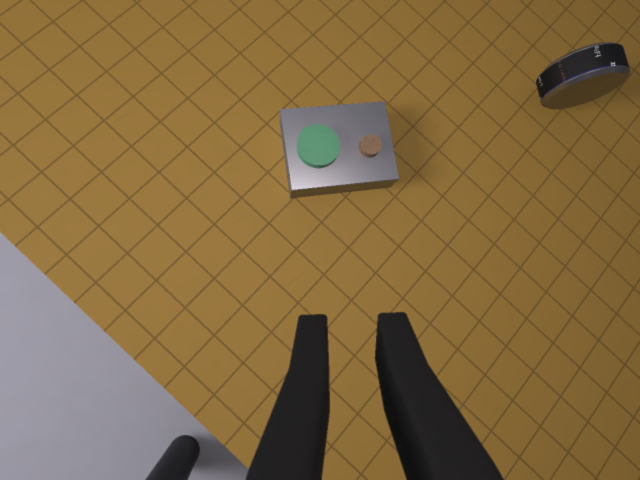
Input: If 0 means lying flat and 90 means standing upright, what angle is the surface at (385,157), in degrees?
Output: Approx. 0 degrees.
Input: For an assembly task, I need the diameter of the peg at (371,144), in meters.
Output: Approx. 0.022m.
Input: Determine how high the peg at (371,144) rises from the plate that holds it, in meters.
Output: Approx. 0.009m.
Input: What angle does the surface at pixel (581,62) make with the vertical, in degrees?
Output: Approx. 49 degrees.
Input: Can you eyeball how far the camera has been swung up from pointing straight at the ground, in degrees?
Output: Approx. 12 degrees.
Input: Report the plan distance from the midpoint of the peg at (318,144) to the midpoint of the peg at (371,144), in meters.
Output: Approx. 0.054m.
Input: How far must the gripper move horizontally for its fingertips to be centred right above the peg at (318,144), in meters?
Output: Approx. 0.172m.
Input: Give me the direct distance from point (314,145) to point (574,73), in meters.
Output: Approx. 0.287m.
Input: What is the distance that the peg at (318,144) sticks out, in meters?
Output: Approx. 0.009m.
